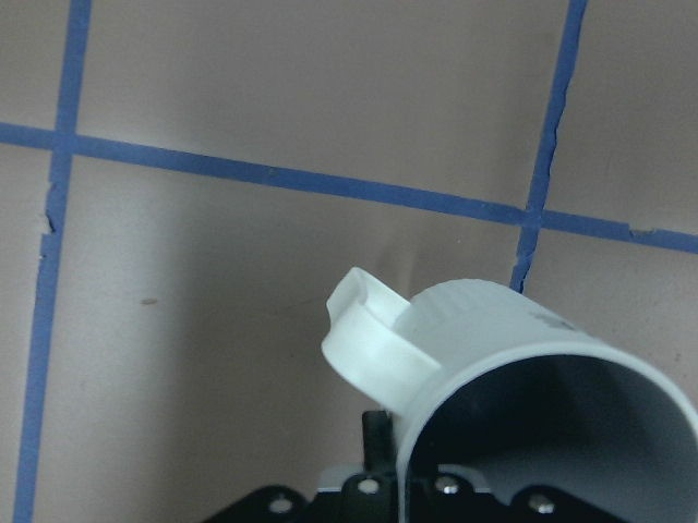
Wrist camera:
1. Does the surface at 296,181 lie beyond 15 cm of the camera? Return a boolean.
True
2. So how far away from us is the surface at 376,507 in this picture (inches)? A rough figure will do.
4
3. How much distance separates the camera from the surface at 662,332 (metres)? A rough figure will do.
0.28
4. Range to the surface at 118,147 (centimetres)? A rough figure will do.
25
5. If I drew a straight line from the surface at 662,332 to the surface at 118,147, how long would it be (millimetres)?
305
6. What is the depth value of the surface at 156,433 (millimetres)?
269
